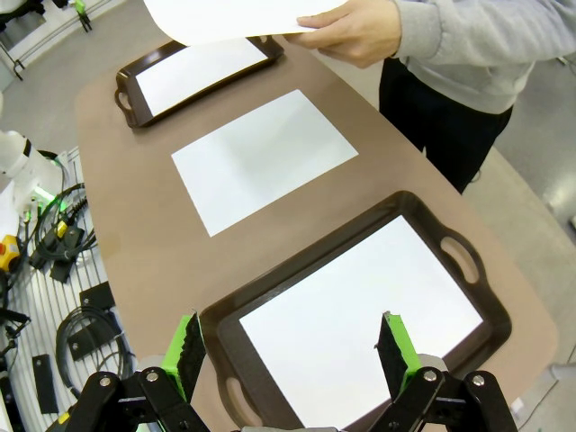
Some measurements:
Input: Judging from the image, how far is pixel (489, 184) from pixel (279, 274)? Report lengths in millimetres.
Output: 1527 millimetres.
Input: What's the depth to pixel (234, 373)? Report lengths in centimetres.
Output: 42.0 centimetres.
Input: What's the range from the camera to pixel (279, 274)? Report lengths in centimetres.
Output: 48.1 centimetres.
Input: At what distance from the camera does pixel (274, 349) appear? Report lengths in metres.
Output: 0.433 metres.
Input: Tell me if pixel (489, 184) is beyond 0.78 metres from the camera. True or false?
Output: True.
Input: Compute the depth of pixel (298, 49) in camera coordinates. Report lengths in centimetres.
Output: 71.4 centimetres.
